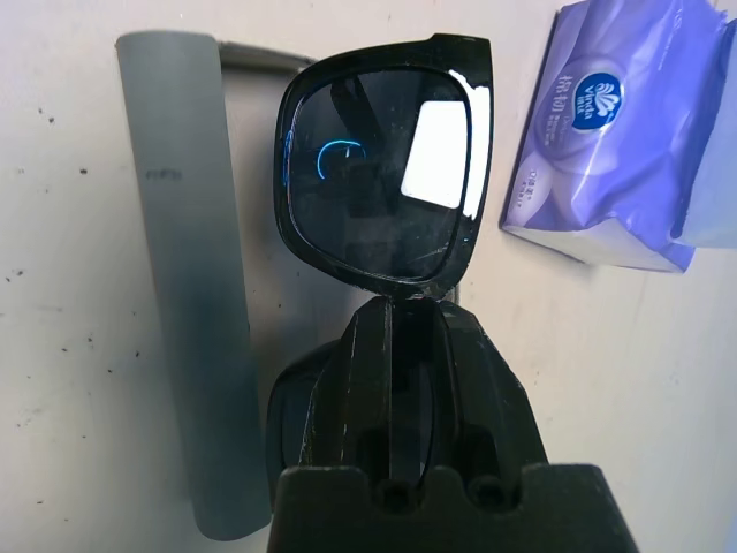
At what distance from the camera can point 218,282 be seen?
124 mm

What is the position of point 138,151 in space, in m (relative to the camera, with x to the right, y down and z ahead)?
(-0.058, -0.032, 0.115)

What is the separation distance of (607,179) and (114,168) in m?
0.193

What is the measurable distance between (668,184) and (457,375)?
0.582 feet

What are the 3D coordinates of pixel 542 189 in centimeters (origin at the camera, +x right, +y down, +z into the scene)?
(8.4, -4.1, 21.5)

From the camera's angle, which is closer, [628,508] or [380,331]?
[380,331]

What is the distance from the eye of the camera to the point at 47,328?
122 mm

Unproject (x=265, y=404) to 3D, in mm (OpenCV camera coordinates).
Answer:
(-38, 49, 169)

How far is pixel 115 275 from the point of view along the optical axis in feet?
0.427

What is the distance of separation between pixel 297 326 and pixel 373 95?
94 mm

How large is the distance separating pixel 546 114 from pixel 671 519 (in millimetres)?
601

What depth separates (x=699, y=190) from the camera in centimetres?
20.3

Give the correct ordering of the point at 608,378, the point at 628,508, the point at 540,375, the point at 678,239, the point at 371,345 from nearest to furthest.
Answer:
the point at 371,345 < the point at 678,239 < the point at 540,375 < the point at 608,378 < the point at 628,508

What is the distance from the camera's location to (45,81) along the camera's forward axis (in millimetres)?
112

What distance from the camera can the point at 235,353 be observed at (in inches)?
5.17

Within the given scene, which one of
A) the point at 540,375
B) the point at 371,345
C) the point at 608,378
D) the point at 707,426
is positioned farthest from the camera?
the point at 707,426

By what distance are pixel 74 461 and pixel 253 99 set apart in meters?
0.123

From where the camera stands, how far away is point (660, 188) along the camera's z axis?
8.06 inches

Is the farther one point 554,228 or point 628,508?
point 628,508

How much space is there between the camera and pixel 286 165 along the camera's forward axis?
10.9cm

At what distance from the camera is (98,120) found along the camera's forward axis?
0.394 feet

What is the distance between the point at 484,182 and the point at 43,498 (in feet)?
0.502

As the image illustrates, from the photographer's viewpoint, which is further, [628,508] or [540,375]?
[628,508]
